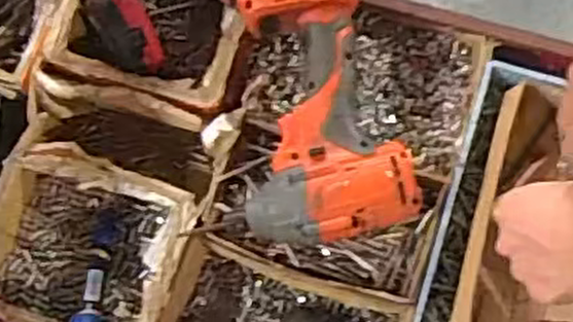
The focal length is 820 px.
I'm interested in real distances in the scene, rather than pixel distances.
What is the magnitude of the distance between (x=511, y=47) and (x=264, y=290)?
276mm

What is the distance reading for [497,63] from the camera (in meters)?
0.644

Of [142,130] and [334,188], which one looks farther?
[142,130]

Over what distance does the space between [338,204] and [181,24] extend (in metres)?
0.246

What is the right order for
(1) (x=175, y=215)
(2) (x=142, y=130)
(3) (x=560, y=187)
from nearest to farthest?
(3) (x=560, y=187), (1) (x=175, y=215), (2) (x=142, y=130)

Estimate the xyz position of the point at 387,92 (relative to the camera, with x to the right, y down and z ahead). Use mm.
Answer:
(85, -58, 688)

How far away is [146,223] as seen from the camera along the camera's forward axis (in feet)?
2.195

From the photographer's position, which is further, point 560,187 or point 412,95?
point 412,95

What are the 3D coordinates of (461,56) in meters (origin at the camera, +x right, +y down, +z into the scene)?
(0.146, -0.087, 0.679)

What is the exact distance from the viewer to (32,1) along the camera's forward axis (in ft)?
2.442

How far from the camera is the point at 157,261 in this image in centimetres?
63.1

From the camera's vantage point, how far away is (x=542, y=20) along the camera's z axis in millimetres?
1389

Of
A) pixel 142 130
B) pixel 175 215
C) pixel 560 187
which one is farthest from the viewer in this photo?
pixel 142 130

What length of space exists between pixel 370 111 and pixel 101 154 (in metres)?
0.228

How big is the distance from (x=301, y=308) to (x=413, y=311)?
0.294ft

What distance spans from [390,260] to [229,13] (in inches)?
9.29

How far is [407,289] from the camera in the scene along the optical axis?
62.8 centimetres

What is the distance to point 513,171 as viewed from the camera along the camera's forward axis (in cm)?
63.6

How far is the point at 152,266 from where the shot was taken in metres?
0.632

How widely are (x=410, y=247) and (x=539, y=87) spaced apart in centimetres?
16.1

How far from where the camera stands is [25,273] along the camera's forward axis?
657 millimetres

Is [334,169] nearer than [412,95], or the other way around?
[334,169]

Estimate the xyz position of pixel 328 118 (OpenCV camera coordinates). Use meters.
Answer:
(0.031, -0.031, 0.600)
